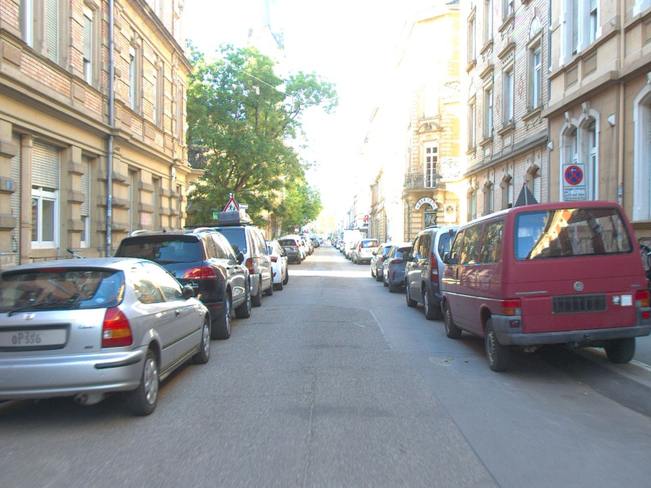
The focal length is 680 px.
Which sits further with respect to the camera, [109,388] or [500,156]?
[500,156]

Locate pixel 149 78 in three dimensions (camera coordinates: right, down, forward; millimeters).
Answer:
(-5802, -5220, 22754)

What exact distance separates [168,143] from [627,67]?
55.3ft

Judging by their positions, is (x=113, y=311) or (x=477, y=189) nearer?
(x=113, y=311)

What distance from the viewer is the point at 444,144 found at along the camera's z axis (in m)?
43.6

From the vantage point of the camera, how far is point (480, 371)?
26.9ft

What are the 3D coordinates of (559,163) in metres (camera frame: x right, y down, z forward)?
(5.84, -1.91, 16.83)

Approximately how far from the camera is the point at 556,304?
7733 millimetres

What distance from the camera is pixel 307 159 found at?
5178 centimetres

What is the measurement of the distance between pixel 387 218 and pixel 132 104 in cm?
4773

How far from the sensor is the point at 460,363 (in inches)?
348

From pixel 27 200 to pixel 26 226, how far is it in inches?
20.3

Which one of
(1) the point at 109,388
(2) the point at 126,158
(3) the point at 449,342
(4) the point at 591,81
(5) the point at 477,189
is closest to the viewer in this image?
(1) the point at 109,388

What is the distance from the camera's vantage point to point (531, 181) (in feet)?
65.2

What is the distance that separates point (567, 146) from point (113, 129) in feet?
38.8

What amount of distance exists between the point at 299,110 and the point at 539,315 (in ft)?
118

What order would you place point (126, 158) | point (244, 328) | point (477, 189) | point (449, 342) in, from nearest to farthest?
point (449, 342), point (244, 328), point (126, 158), point (477, 189)

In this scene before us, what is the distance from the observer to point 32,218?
1461cm

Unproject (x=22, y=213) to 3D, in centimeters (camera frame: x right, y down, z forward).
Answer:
(-629, -61, 1438)

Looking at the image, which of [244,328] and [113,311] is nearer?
[113,311]

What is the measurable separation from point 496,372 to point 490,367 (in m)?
0.12

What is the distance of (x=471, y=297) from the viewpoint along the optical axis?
31.5 ft

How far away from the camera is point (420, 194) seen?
44934 millimetres
